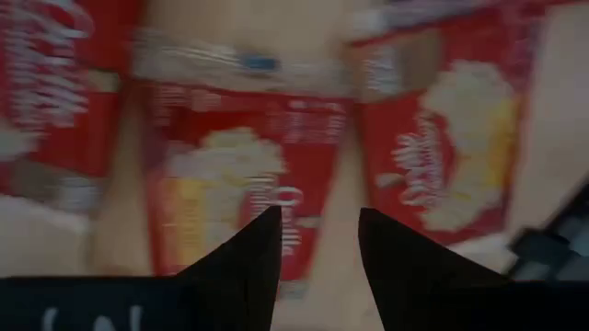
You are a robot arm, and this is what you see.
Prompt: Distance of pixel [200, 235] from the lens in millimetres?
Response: ~178 mm

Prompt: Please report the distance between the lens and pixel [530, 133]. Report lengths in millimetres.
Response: ~216 mm

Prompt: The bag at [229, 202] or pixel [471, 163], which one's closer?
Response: the bag at [229, 202]

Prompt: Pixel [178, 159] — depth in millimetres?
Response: ~154 mm

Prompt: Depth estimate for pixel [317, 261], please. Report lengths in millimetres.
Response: ~231 mm

